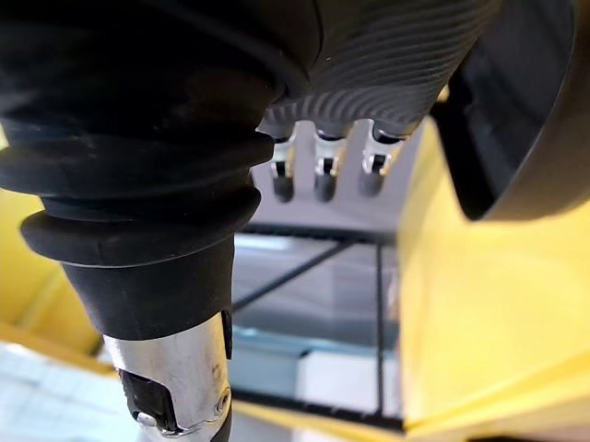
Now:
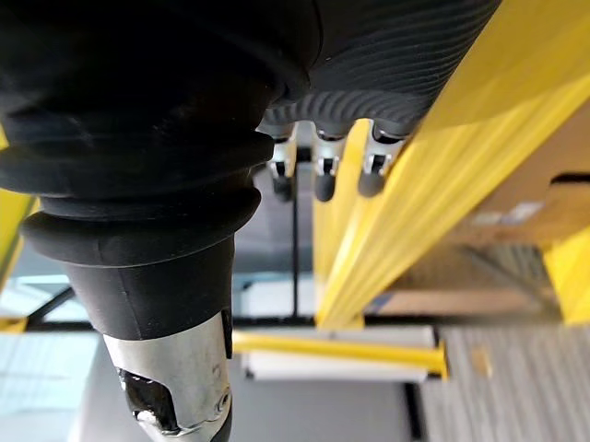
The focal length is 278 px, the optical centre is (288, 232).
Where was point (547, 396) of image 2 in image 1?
out of view
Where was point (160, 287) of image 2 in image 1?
on the gripper
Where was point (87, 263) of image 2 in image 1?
on the gripper
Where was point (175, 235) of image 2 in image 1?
on the gripper
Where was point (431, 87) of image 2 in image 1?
on the gripper
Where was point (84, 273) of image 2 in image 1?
on the gripper
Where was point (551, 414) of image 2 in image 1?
out of view
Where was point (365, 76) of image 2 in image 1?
on the gripper
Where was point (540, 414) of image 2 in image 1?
out of view
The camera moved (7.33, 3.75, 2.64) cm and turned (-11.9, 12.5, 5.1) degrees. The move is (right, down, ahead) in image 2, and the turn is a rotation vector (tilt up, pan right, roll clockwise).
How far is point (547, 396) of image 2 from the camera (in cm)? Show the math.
In image 1: out of view, so can't triangulate
Depth ≈ 74.4 cm
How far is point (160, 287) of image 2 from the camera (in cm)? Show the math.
In image 1: it moves with the camera, so can't triangulate
Depth ≈ 7.2 cm
